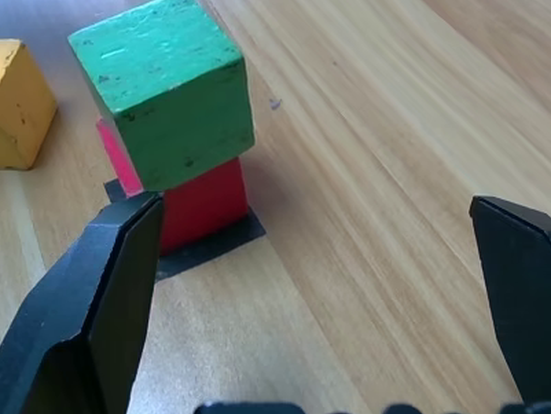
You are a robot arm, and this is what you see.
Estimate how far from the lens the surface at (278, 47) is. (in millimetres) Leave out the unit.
272

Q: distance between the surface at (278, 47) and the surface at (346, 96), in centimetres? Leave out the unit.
4.9

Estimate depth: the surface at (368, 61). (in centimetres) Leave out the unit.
26.2

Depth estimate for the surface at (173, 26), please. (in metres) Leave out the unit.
0.159

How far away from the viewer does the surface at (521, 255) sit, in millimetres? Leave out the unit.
107

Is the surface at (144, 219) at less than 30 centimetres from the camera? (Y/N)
Y

